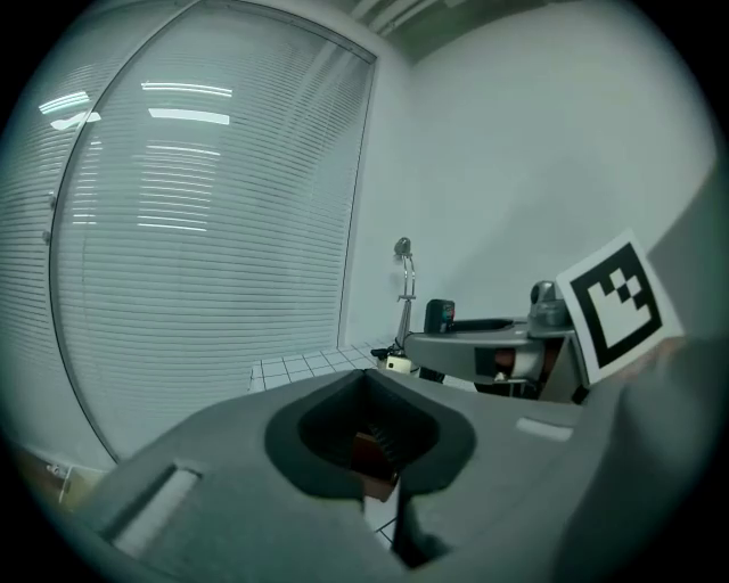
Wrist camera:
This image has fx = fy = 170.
depth order the point at x=519, y=306 vs the point at x=391, y=267 - farther = the point at x=391, y=267
the point at x=342, y=131 range from camera = 55.1 cm
distance from the point at x=229, y=150 to the point at x=391, y=267 = 73.8 cm
which farther the point at x=229, y=150 vs the point at x=388, y=137 = the point at x=388, y=137
measured depth of the point at x=494, y=152 = 43.8 cm
camera depth of the point at x=270, y=197 = 46.7 cm
the point at x=519, y=306 / the point at x=270, y=197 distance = 84.5 cm
